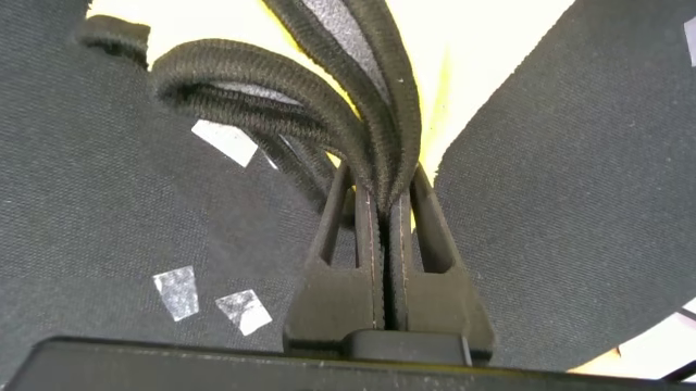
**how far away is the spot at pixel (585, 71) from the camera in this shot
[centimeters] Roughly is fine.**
Close to 19 cm.

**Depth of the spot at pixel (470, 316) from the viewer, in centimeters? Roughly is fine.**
7 cm from the camera.

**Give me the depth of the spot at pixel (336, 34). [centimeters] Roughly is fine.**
Roughly 10 cm.

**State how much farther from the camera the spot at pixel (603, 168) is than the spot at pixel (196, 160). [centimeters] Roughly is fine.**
Around 4 cm, I think.

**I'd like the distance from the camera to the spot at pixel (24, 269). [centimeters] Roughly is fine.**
It's 16 cm away.

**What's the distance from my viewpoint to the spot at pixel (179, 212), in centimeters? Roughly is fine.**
Maybe 17 cm.

